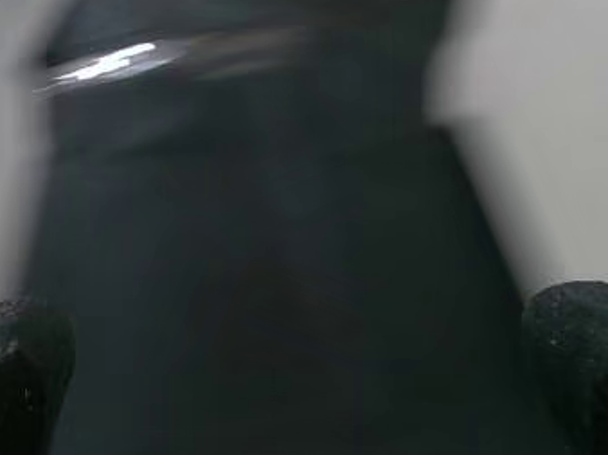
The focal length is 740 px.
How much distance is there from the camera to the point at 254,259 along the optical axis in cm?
37.1

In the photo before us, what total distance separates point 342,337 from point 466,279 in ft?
0.249

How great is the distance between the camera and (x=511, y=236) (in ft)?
1.304

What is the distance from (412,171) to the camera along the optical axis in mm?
445

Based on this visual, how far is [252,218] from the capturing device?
0.399 meters

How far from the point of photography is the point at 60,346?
0.304ft

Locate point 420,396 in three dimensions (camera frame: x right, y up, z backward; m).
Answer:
(0.047, -0.070, -0.307)

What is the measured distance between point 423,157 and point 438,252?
0.093 meters

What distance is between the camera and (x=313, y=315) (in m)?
0.343

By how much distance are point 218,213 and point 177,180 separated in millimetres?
39

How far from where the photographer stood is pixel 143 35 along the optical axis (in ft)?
1.975

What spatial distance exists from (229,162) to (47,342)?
35.8 cm

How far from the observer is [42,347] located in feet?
0.283

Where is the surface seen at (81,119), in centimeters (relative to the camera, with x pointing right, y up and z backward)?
(-14.6, 7.1, -47.2)

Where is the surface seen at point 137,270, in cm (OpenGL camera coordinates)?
(-8.3, -2.1, -35.9)

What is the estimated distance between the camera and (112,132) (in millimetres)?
462

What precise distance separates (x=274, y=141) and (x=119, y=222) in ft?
0.396
